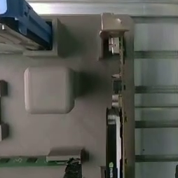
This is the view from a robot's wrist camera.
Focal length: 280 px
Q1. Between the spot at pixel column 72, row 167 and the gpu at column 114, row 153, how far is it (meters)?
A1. 0.092 m.

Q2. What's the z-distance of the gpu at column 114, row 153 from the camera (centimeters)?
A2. 23.4 cm.

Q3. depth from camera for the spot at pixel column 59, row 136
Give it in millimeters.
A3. 314 mm.

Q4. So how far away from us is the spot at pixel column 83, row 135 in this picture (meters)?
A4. 0.313 m.

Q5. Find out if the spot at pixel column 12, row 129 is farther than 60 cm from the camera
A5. No.

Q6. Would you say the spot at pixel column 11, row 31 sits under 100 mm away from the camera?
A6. No.

